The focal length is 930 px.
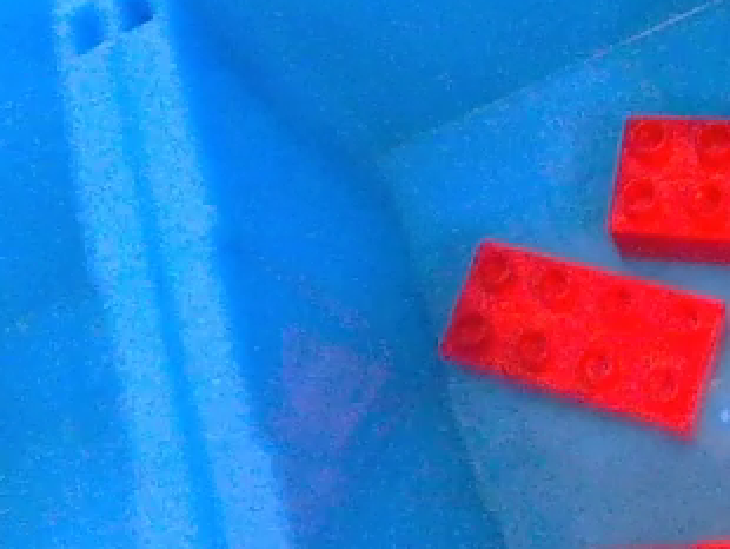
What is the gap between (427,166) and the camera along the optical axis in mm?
271

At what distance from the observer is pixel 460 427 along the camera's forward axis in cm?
23.8

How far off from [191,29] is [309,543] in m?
0.102

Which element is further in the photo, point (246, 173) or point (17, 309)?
point (17, 309)

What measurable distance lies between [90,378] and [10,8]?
12.5cm

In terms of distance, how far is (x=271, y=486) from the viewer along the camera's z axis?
136mm

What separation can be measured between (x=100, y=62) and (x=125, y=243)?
0.125 ft

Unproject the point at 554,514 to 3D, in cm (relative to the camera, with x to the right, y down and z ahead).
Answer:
(4.7, 6.0, 22.3)

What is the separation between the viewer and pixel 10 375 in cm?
30.8

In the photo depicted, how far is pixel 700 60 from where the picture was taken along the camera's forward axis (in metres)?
0.247

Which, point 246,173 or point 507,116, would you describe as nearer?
point 246,173

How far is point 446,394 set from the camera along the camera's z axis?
0.240 meters

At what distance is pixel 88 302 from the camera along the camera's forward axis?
30.4 centimetres

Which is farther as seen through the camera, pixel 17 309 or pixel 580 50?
pixel 17 309

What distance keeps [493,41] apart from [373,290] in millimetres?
77

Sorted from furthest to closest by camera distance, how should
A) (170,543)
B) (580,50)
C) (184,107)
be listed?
(580,50) > (184,107) > (170,543)

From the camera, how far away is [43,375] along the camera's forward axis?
11.93 inches

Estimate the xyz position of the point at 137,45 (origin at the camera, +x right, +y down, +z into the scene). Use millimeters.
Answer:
(-40, -41, 177)

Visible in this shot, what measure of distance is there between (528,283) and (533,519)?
5.9 cm

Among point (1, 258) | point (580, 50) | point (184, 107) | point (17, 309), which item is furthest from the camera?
point (17, 309)

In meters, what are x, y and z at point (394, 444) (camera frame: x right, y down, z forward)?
(0.006, 0.035, 0.190)

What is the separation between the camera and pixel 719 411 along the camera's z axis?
0.701ft

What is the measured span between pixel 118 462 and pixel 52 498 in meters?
0.024
